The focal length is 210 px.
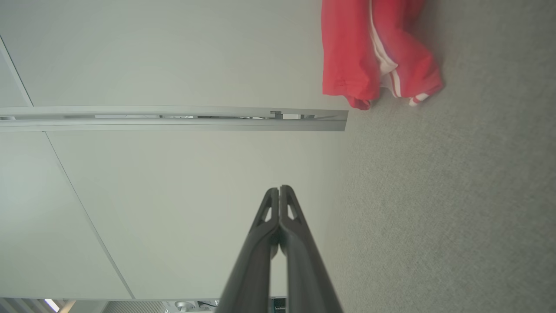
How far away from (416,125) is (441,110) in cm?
3.0

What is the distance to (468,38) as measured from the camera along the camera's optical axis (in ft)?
0.47

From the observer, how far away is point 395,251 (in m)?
0.22

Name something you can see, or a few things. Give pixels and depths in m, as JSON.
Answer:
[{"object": "garment", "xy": [373, 47], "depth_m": 0.192}]

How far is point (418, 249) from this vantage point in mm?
189

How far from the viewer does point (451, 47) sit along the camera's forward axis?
15.6 centimetres

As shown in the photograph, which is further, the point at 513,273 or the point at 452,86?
the point at 452,86

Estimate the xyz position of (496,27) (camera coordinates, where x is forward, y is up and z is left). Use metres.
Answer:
(0.123, 0.079, -0.135)

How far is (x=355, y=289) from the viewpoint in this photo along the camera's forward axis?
1.069ft

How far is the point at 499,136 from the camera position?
12.2 cm

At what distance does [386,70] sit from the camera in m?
0.20

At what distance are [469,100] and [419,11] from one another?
105mm

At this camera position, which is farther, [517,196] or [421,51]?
[421,51]

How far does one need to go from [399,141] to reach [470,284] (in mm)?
131

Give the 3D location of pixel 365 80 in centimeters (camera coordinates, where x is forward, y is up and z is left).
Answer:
(20.5, 7.3, -8.5)

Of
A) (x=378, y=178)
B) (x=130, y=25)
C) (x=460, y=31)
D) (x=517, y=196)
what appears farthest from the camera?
(x=130, y=25)

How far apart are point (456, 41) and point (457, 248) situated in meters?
0.15

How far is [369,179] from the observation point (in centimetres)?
28.8
